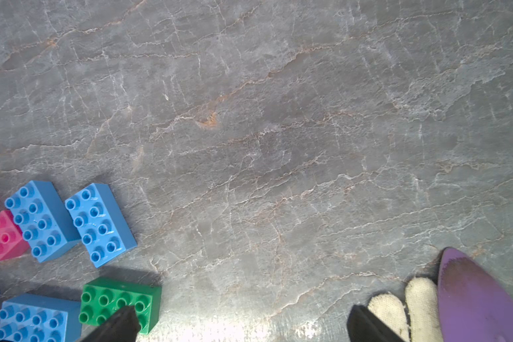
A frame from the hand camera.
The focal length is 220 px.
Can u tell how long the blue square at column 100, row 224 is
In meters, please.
0.063 m
